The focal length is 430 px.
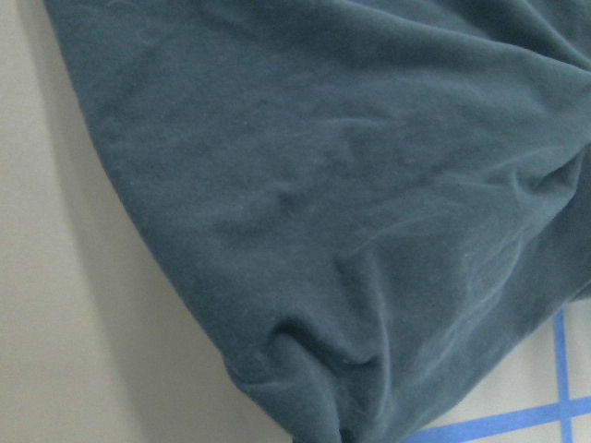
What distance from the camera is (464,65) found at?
228 millimetres

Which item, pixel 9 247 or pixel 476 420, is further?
pixel 476 420

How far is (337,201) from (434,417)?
107mm

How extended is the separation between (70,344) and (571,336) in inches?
10.76

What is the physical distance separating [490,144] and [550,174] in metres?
0.04

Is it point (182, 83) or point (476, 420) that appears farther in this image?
point (476, 420)

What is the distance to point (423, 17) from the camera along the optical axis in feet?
0.76

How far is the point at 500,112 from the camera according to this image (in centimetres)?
22.9

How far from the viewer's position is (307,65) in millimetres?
200

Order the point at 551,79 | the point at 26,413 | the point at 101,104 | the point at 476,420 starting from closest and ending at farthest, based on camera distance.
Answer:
the point at 26,413, the point at 101,104, the point at 476,420, the point at 551,79

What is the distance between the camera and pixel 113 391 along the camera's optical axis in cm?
15.7

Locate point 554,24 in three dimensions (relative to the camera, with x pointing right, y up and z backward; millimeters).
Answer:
(166, 128, -274)

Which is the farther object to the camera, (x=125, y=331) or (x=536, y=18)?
(x=536, y=18)

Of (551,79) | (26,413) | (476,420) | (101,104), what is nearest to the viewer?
(26,413)

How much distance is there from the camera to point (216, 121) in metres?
0.18

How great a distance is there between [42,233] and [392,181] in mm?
144

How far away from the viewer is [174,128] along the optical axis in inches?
6.87

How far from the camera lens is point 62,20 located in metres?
0.17

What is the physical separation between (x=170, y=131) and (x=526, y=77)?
0.20m

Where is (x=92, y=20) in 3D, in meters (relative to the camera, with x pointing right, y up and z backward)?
(-0.080, 0.080, -0.169)

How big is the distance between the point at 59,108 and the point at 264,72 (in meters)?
0.09

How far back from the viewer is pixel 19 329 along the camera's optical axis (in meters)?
0.15

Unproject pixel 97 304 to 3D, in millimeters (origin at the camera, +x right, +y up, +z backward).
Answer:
(-73, -30, -158)
